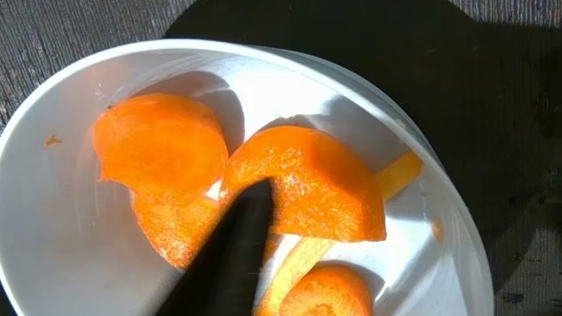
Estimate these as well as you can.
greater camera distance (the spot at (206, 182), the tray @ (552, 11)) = The spot at (206, 182).
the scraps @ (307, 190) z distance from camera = 0.14 m.
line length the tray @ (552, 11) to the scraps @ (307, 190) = 0.08 m.
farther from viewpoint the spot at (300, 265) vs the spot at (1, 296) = The spot at (1, 296).
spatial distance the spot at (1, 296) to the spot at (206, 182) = 0.11 m.
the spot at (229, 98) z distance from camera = 0.15 m.
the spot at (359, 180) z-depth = 0.14 m.
